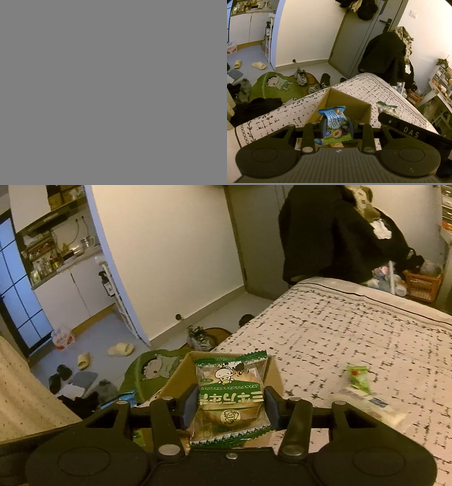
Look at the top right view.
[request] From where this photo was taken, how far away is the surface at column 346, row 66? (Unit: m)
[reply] 1.581
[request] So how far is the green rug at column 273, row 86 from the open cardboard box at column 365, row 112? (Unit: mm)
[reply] 1025
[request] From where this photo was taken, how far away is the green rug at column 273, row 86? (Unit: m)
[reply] 0.981
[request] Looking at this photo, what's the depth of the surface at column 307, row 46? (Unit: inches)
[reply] 51.0
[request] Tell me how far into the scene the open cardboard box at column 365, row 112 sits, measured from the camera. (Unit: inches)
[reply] 14.4
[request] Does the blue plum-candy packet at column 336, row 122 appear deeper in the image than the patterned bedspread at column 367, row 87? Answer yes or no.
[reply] no
